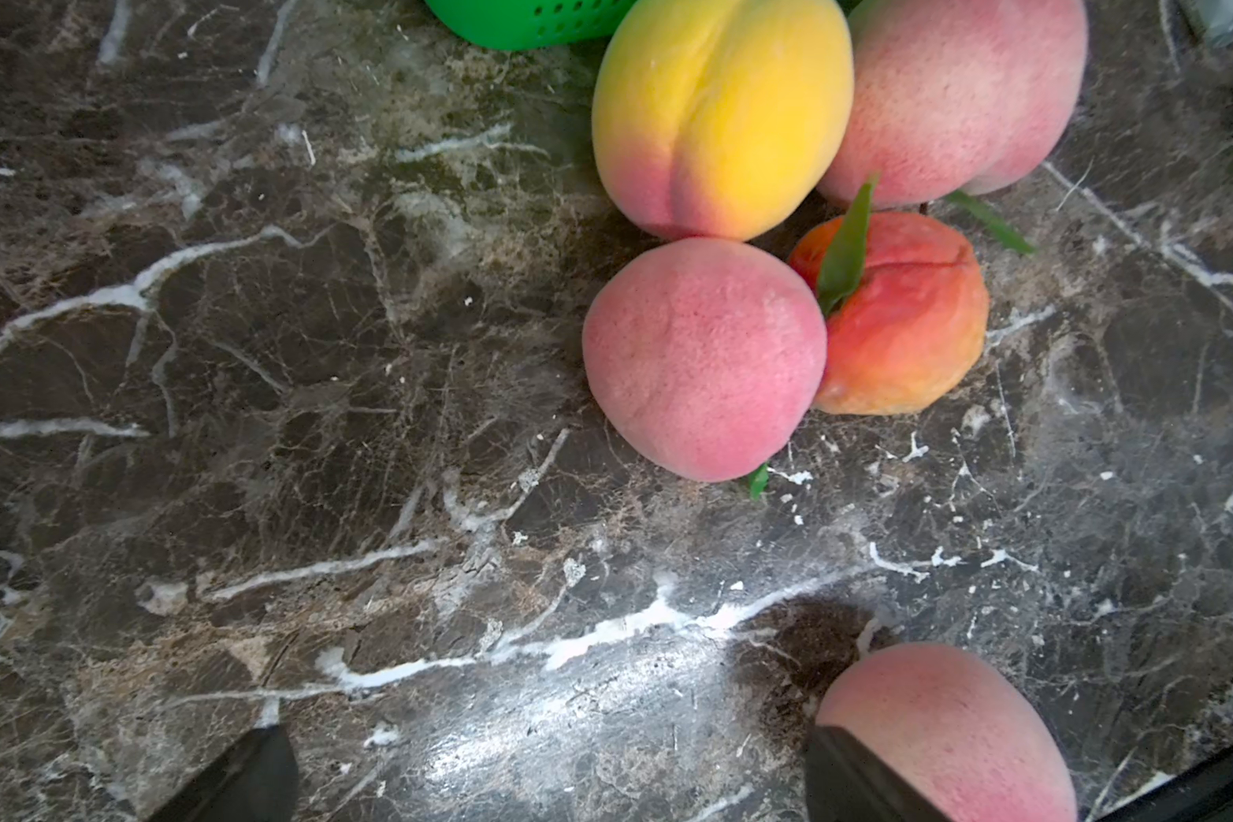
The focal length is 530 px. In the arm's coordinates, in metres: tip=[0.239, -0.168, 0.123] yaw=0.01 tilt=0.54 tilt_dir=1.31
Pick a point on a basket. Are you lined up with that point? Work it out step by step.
Basket: pixel (500, 14)
Going straight down, the gripper lands at: (500, 603)
Error right in the image ≈ -0.002 m
Error up in the image ≈ 0.197 m
Image right, in the arm's axes = (cos(yaw), sin(yaw)) = (cos(0.01), sin(0.01)) = (1.000, 0.010)
Image up, in the arm's axes = (-sin(yaw), cos(yaw)) = (-0.010, 1.000)
Move = error right × image right + error up × image up = -0.002 × (1.000, 0.010) + 0.197 × (-0.010, 1.000) = (-0.004, 0.197) m
Goal = tip + move = (0.239, -0.168) + (-0.004, 0.197) = (0.235, 0.029) m
Length of the move = √((-0.004)² + 0.197²) = 0.197 m
Lined up (within 0.02 m)? 0.197 ≥ 0.02, so no
